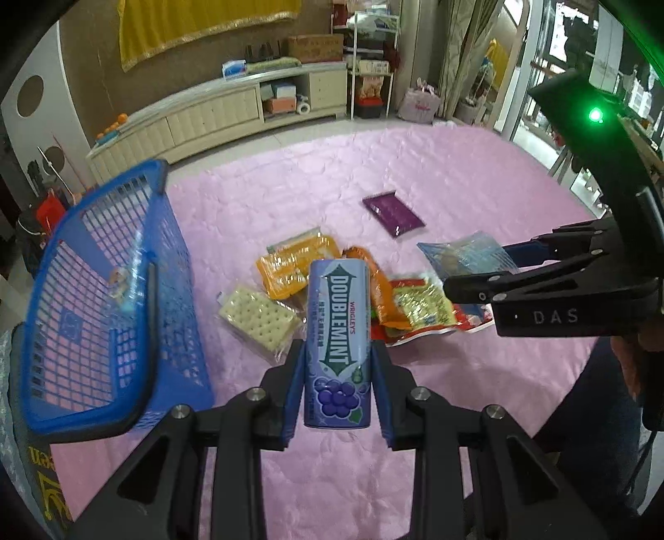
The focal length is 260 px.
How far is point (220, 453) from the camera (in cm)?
4.9
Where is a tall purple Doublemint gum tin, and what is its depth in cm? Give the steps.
Pixel: (338, 339)
Opposite edges: (306, 343), (370, 344)
Size in pixels = √((370 − 306)² + (344 − 343)²) = 64 px
Physical size ≈ 2.7 cm
Depth = focal length × physical size / size in pixels = 260 × 2.7 / 64 = 11.0 cm
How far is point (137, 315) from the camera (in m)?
0.10
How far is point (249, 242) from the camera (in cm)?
29.1
